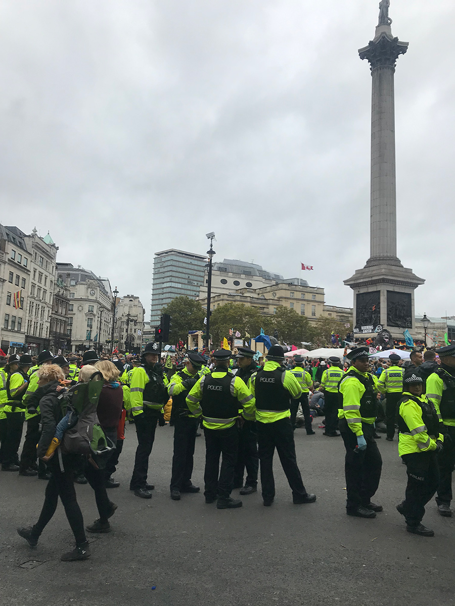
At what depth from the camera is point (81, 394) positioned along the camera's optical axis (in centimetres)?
459

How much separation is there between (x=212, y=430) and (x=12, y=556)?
8.99 feet

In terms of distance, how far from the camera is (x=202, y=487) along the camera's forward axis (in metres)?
7.11

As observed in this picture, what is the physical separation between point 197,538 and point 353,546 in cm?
168

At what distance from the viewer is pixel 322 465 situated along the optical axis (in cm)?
840

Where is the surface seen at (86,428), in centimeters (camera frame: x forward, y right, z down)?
(459, -145, 130)

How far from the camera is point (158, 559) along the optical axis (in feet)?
14.3

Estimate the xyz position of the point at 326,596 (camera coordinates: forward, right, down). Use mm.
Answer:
(3707, 828, 2451)

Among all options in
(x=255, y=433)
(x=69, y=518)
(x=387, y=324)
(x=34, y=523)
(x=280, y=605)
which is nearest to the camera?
(x=280, y=605)

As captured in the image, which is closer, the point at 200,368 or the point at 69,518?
the point at 69,518

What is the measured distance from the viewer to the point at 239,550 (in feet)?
15.1

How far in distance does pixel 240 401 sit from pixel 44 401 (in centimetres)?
264

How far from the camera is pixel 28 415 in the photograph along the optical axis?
758 centimetres

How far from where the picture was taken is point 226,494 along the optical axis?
19.9 ft

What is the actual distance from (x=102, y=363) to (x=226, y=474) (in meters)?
2.28

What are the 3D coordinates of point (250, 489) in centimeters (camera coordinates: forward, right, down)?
(680, 35, 286)

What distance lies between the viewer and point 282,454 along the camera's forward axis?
613cm

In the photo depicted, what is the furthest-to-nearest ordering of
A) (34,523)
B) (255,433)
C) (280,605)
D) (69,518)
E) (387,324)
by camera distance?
1. (387,324)
2. (255,433)
3. (34,523)
4. (69,518)
5. (280,605)

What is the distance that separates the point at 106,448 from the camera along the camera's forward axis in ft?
15.6

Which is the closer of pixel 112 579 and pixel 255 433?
pixel 112 579

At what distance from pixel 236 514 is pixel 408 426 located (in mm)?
2444

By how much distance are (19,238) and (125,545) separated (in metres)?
64.3
